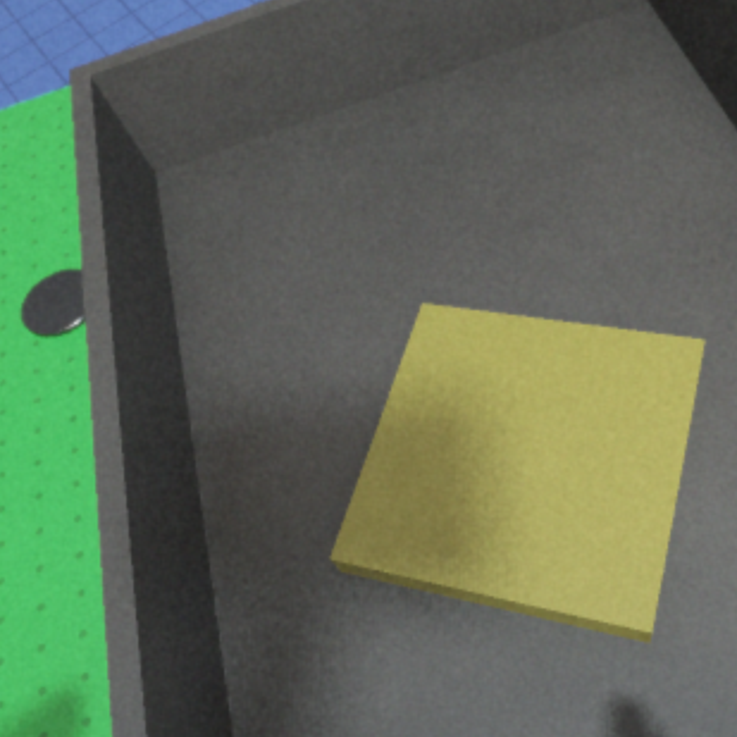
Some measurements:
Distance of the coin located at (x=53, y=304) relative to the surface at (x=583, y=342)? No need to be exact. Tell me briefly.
Close to 15 centimetres.
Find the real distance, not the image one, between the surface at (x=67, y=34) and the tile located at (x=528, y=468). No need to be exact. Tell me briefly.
Approximately 25 centimetres.
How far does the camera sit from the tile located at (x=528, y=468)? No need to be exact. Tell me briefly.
Maybe 17 centimetres.
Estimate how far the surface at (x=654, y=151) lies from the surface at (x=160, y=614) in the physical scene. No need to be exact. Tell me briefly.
approx 17 centimetres
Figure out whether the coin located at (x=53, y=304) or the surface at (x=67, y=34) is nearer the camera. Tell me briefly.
Going with the coin located at (x=53, y=304).
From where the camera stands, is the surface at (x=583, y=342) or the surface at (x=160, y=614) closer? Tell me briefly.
Should be the surface at (x=160, y=614).
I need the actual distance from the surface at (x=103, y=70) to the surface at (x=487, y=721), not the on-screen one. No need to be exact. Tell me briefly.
Straight line: 19 centimetres.
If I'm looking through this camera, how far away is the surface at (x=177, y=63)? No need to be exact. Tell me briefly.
I'd say 23 centimetres.
